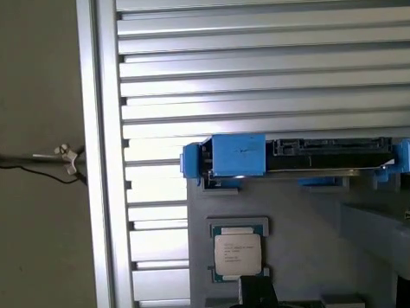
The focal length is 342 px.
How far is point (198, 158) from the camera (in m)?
0.161
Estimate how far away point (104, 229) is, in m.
0.327
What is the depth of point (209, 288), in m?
0.317
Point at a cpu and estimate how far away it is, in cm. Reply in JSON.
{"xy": [237, 254], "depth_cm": 30.6}
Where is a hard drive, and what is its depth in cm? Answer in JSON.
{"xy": [298, 156], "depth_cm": 16.9}
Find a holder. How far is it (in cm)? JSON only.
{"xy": [315, 240], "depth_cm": 32.0}
